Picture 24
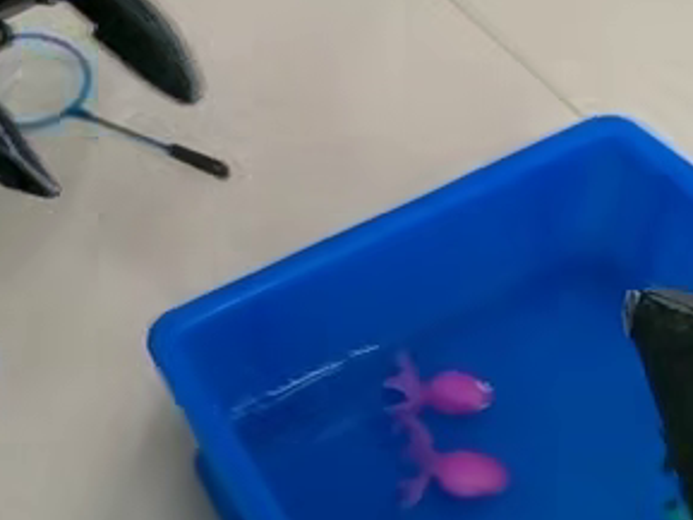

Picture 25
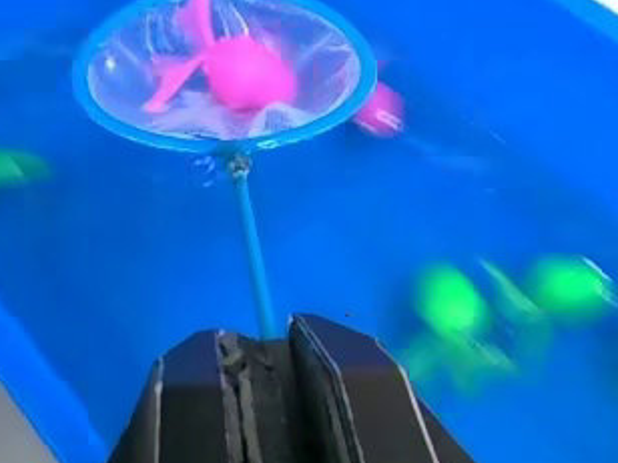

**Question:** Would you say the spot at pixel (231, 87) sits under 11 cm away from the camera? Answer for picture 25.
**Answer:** no

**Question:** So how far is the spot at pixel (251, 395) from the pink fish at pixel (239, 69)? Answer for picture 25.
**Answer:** 14.7 cm

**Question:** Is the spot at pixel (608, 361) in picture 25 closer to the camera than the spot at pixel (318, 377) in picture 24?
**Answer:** yes

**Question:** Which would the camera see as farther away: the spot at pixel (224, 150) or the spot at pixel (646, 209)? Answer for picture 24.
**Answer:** the spot at pixel (224, 150)

